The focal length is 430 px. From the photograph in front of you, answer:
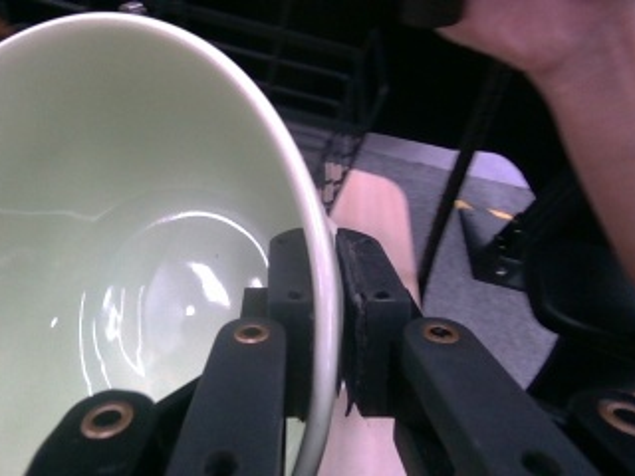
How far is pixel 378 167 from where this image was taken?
59.52 inches

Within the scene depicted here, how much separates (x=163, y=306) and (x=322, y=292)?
0.350 feet

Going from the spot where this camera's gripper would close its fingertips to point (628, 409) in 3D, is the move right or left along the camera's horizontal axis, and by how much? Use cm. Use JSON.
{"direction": "right", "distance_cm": 4.2}

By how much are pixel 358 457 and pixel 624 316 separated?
21.1 centimetres

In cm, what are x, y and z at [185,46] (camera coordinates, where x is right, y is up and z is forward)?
(-3.1, 4.5, 9.8)

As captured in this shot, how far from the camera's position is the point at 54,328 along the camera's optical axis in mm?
158

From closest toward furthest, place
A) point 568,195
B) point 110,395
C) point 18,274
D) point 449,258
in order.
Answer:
point 110,395
point 18,274
point 568,195
point 449,258

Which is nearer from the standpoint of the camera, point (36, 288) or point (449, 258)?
point (36, 288)

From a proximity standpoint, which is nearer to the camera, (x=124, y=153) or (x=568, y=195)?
(x=124, y=153)

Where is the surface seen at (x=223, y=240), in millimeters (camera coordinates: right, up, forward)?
(-36, -1, 163)

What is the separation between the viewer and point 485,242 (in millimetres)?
1366

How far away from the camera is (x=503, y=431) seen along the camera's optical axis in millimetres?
52

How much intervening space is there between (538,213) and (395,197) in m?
0.969

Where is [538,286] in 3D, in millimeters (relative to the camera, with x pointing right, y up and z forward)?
(161, -35, 328)

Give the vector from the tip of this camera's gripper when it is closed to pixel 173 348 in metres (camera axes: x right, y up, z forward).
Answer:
(-0.055, -0.035, 0.048)

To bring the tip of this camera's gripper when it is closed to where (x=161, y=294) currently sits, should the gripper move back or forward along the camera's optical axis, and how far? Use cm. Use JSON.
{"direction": "forward", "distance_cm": 4.8}

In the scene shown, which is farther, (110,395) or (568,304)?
(568,304)

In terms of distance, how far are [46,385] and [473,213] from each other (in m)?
1.443

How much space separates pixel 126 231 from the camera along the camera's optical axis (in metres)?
0.165

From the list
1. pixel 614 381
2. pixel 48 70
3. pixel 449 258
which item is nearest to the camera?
pixel 48 70

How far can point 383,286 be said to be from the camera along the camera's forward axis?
0.262ft

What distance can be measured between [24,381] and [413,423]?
144 millimetres

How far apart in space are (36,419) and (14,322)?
0.037 metres

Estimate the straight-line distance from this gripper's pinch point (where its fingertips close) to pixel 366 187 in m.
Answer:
0.284

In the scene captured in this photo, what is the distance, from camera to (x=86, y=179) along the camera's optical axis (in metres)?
0.158

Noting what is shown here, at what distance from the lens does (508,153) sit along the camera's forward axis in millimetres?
1434

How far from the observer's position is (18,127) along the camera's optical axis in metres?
0.133
